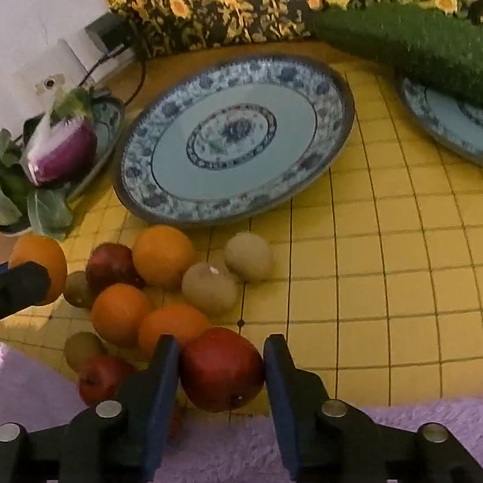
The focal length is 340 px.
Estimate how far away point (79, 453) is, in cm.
6.1
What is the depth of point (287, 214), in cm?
18.9
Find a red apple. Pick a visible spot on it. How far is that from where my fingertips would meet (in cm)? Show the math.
Where the fingertips would meet: at (226, 349), depth: about 12.9 cm
Red apple: at (222, 367), depth: about 11.1 cm
Ahead = object depth - fingertip depth = 11.1 - 12.9 = -1.8 cm
Right of the fingertips: about -0.2 cm
Down from the fingertips: about 0.1 cm
Total distance = sqrt(ahead^2 + right^2 + down^2) = sqrt((-1.8)^2 + (-0.2)^2 + 0.1^2) = 1.8 cm
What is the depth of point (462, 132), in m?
0.165
